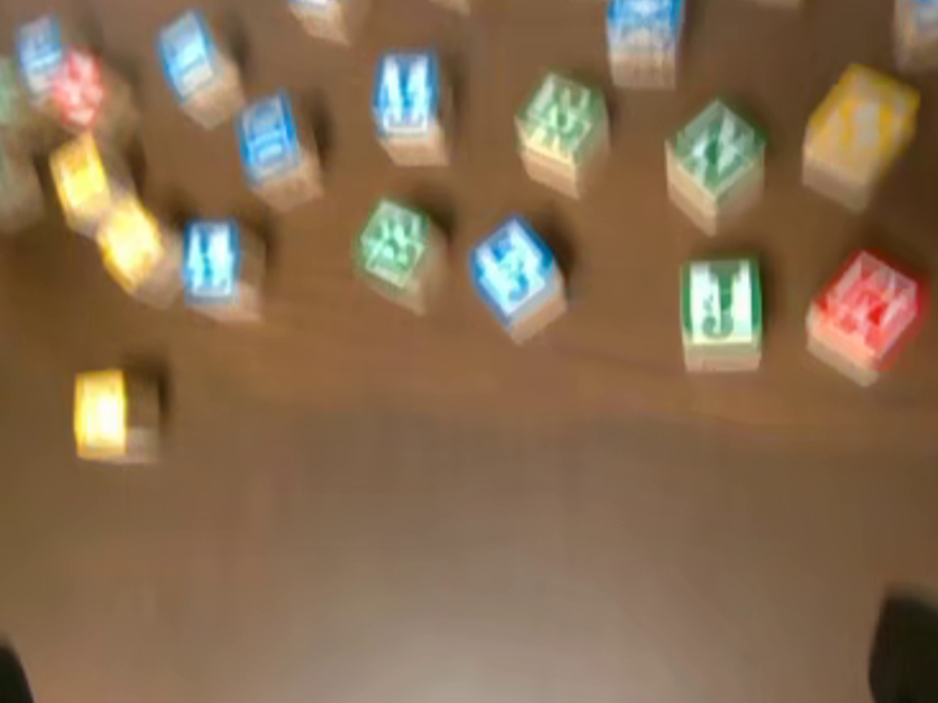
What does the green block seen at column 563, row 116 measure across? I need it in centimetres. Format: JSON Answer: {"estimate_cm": 3.5}
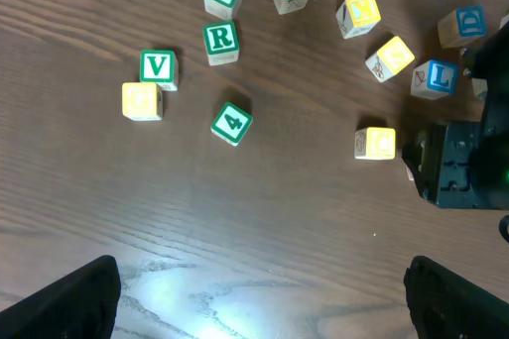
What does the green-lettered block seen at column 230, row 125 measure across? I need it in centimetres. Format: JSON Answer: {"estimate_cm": 2.9}
